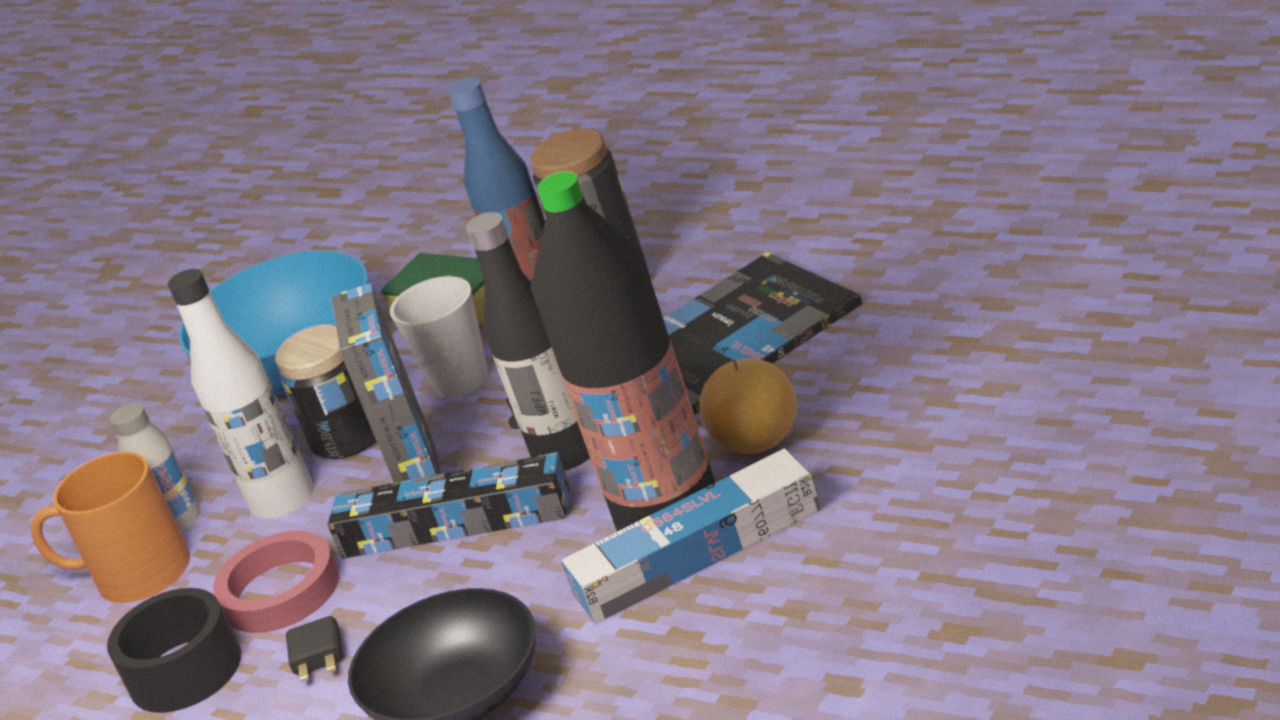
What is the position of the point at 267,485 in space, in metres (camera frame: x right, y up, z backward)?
(-0.319, -0.108, -2.038)

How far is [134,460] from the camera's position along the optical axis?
2.02 metres

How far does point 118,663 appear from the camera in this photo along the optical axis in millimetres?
1856

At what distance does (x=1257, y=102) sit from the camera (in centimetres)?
218.4

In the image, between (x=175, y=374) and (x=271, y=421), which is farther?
(x=175, y=374)

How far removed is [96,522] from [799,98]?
87.3 cm

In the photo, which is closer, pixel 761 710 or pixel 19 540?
pixel 761 710

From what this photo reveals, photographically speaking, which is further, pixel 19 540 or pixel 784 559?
pixel 19 540

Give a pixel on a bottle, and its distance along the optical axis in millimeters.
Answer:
[524, 348], 1928 millimeters

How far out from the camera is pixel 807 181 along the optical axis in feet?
7.51

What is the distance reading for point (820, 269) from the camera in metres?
2.15

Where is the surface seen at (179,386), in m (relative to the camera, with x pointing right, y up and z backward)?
(-0.444, -0.026, -2.291)

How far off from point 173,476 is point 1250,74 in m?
1.06

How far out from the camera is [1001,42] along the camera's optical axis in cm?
241.7

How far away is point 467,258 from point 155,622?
1.697ft

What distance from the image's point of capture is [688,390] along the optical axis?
2.03 metres

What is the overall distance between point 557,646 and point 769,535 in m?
0.19

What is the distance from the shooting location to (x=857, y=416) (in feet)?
6.38

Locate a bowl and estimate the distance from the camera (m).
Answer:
(444, 657), 1.823 m
